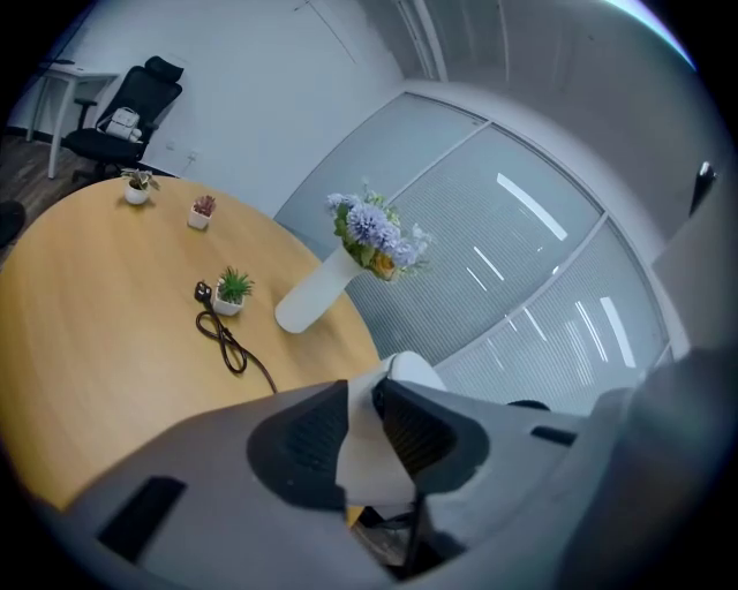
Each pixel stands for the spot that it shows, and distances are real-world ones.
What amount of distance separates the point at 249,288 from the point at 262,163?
1891 millimetres

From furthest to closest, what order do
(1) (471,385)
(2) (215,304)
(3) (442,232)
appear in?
(3) (442,232) → (1) (471,385) → (2) (215,304)

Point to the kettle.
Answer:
[415,372]

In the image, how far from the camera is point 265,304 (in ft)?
1.245

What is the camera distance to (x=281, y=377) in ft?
0.981

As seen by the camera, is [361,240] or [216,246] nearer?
[361,240]

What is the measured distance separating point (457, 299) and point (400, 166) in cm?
110.6

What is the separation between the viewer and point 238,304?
27.4 centimetres

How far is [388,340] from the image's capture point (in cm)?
110.8

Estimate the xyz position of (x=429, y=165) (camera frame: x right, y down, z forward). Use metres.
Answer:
(0.460, -0.968, 1.089)

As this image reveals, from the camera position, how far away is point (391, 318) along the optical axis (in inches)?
43.85

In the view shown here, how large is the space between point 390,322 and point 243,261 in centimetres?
89.9

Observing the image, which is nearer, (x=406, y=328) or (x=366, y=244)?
(x=366, y=244)

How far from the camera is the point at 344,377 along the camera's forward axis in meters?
0.430

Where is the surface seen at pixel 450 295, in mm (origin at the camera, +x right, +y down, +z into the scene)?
(487, 8, 974)

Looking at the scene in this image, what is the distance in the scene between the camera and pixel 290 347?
36.1cm

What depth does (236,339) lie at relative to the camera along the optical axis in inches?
10.64

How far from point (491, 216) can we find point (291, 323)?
1212mm
